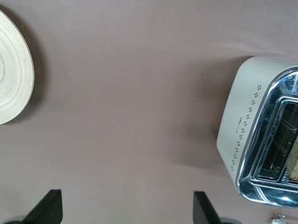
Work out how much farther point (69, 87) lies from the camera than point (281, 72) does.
Roughly 8.0 inches.
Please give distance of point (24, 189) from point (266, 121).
I get 26.2 inches.
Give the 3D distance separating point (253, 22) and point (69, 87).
Approximately 17.1 inches.
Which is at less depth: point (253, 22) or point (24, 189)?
Looks like point (253, 22).
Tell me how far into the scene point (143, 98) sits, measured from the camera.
About 21.1 inches from the camera.
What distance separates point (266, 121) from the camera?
It's 13.9 inches away.
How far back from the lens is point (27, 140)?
Around 23.3 inches.
